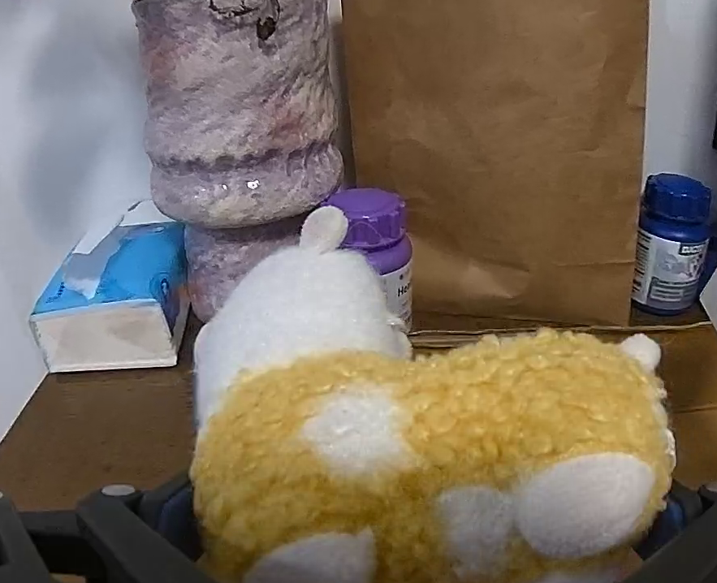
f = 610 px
Input: What's the range from the camera to point (41, 342) (inches)? Reply in plain English.
Output: Around 15.2 inches.
Input: how about point (70, 41), is it farther than 39 inches from the camera
Output: no
Input: Depth comparison between point (80, 22) and point (117, 548): which is farther? Reply in plain English.
Output: The more distant is point (80, 22).
Input: distance camera point (76, 90)
[inches] Reply in plain English.
Output: Point (76, 90) sits about 18.5 inches away.
Input: In three-dimensional space, how far apart are point (41, 342) and point (70, 41) (inches)? Reply in plain English.
Output: About 10.1 inches.
Input: What's the straight distance from point (370, 411) over to point (117, 548) (inches)? Reply in plain English.
Output: Around 1.9 inches.
Input: In this picture, how far from the camera is point (345, 31) (inches)? Reply in plain English.
Output: 15.0 inches or so.
Input: Camera distance of point (370, 411) (inches)? Reply in plain English.
Output: Roughly 3.9 inches from the viewpoint.
